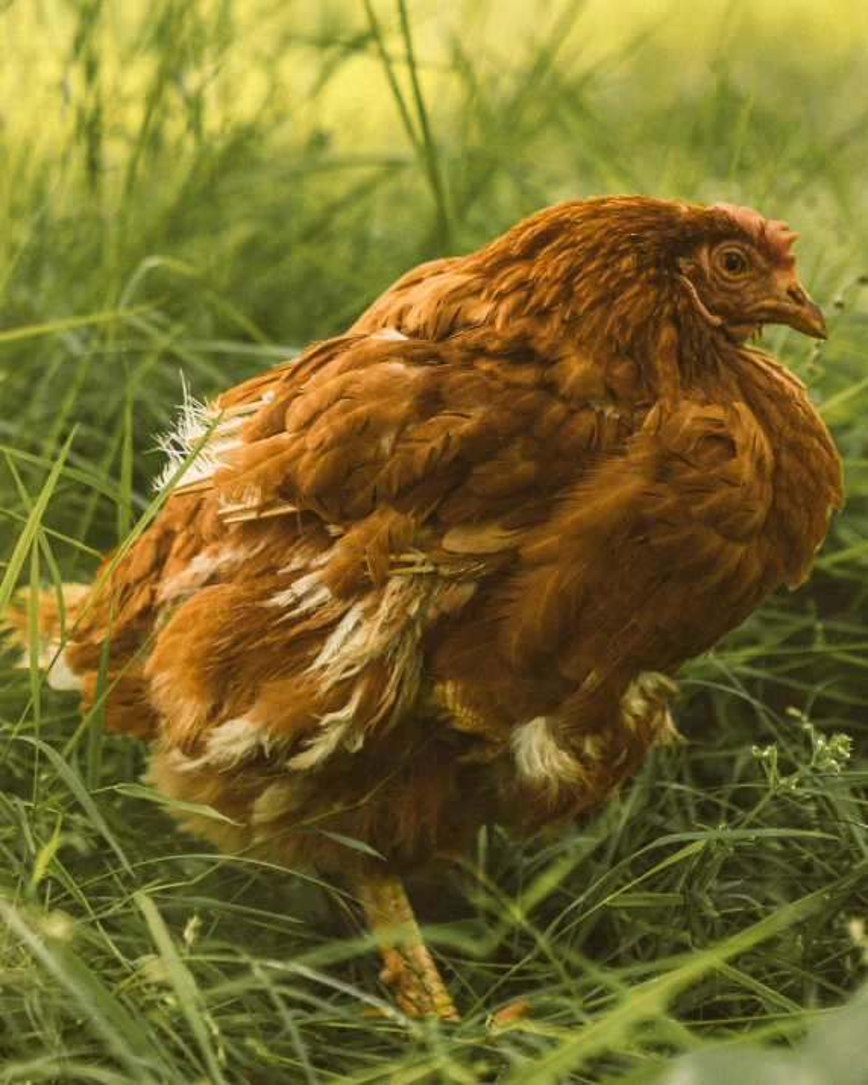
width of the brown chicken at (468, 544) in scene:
21.8 centimetres
